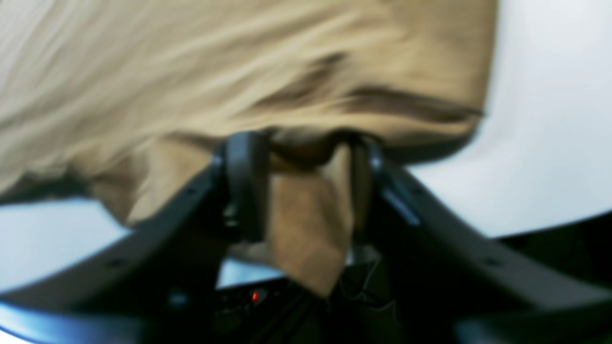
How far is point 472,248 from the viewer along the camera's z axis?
57mm

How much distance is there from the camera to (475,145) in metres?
0.10

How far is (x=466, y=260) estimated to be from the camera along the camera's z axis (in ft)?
0.18

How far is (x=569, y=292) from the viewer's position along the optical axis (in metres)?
0.04
